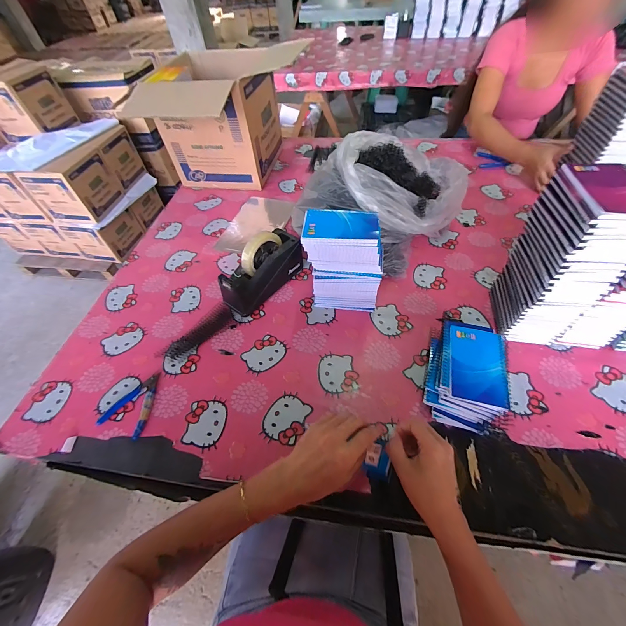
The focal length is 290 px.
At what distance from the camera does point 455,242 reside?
774 millimetres

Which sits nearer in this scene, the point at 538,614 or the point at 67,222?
the point at 538,614

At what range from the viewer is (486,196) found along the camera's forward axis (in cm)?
90.7

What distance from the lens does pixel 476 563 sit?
1.102ft

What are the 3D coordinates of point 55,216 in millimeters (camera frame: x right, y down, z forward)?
(-1650, -616, 1855)

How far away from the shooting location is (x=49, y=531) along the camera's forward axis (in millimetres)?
1222

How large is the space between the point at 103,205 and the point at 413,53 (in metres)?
2.38

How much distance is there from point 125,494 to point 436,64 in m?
2.97

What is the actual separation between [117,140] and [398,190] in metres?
2.22

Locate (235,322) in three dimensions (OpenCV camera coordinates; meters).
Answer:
(-0.173, 0.021, 0.651)

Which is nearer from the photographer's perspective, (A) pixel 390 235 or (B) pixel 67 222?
(A) pixel 390 235

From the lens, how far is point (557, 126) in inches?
78.84

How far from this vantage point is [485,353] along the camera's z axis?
1.563ft

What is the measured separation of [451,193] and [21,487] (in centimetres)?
205.2

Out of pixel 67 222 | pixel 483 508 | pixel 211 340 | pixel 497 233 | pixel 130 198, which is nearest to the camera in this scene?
pixel 483 508

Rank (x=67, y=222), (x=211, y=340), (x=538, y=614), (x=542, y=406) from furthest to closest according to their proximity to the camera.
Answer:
(x=67, y=222) > (x=538, y=614) > (x=211, y=340) > (x=542, y=406)

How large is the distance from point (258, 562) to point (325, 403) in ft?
1.07

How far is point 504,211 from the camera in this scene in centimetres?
84.1

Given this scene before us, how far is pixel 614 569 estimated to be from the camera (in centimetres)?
105.6

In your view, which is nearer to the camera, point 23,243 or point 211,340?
point 211,340

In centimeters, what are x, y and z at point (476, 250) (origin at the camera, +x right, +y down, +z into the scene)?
(42.3, -16.1, 75.0)

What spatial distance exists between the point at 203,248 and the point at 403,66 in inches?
80.75

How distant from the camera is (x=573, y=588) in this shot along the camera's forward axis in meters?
1.03
